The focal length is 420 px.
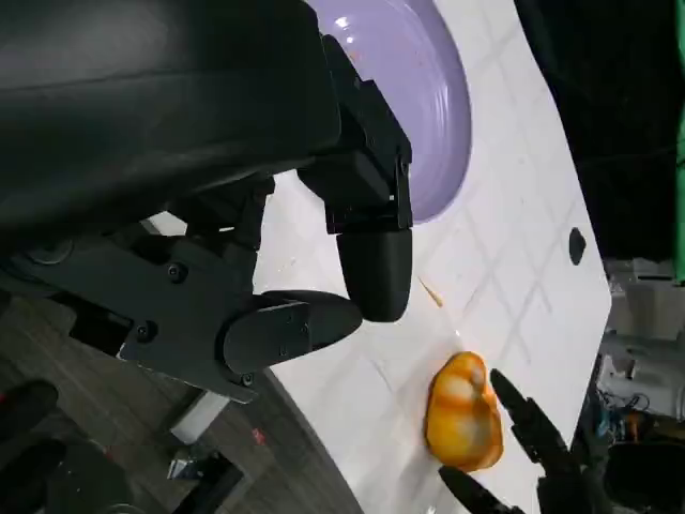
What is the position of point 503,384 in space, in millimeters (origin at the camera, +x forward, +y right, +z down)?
(382, 141, 115)

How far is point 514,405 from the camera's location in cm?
36.8

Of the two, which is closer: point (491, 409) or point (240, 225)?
point (240, 225)

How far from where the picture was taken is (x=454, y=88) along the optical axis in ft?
1.242

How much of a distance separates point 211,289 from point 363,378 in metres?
0.262

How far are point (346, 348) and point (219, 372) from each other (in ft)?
0.781

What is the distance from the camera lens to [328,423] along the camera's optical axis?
30.9 centimetres

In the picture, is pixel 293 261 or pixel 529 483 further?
pixel 529 483

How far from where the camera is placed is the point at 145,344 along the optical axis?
76mm

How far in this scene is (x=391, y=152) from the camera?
0.116m

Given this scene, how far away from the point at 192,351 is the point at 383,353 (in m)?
0.278

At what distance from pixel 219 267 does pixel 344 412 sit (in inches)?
10.06

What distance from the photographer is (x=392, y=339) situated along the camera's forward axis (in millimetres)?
354

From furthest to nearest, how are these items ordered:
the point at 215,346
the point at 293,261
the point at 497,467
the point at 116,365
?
the point at 116,365
the point at 497,467
the point at 293,261
the point at 215,346

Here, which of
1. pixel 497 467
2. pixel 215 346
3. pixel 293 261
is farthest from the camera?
pixel 497 467

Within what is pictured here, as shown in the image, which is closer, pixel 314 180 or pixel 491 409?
pixel 314 180

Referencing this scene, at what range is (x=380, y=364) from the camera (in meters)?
0.346

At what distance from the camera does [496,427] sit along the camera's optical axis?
378mm

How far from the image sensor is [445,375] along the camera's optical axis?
0.387 m

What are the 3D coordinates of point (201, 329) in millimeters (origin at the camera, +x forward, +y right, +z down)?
(86, -30, 15)

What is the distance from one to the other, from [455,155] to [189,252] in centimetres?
33.4

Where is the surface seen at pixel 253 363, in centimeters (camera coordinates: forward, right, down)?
(9.4, -2.1, 2.4)

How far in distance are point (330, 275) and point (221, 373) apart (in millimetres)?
217
